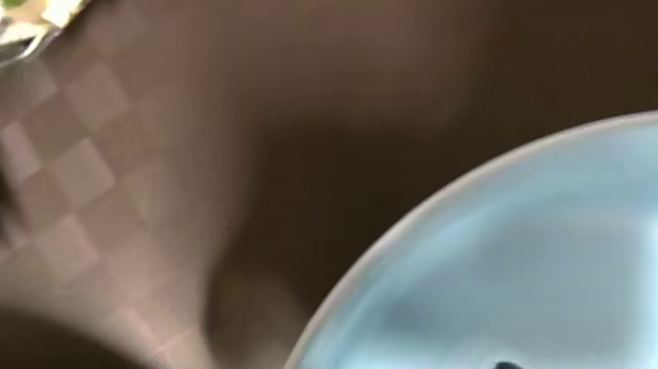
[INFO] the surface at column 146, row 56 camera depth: 4.8 inches
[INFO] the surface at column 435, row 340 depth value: 4.4 inches
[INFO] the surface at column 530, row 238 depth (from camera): 4.5 inches
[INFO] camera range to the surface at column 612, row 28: 4.8 inches
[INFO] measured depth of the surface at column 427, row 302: 4.4 inches
